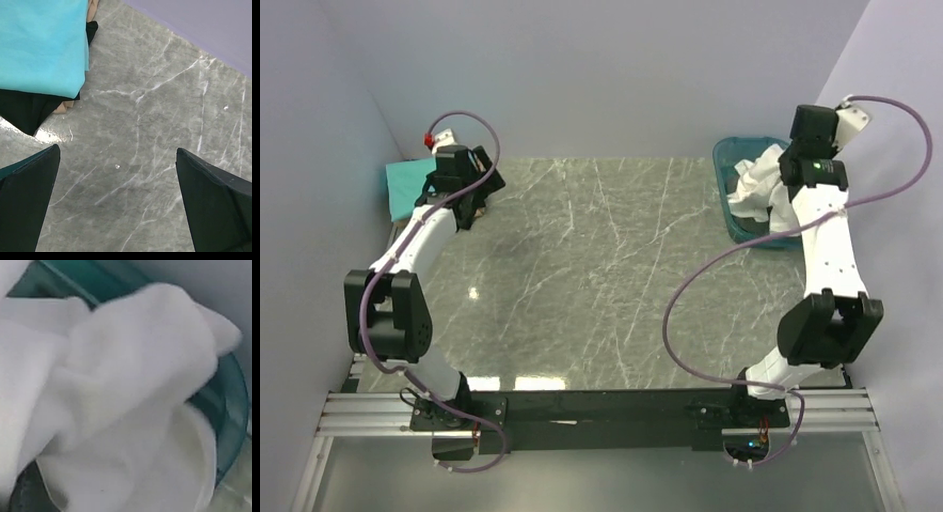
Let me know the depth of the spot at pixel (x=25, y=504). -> approximately 101 millimeters
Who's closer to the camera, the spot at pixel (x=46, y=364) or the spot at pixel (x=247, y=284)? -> the spot at pixel (x=46, y=364)
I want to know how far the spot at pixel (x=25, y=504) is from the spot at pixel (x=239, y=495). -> approximately 362 millimeters
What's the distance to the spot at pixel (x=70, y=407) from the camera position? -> approximately 148 millimeters
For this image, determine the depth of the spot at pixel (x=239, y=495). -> approximately 439 millimeters
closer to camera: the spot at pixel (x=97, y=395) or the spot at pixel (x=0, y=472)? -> the spot at pixel (x=0, y=472)
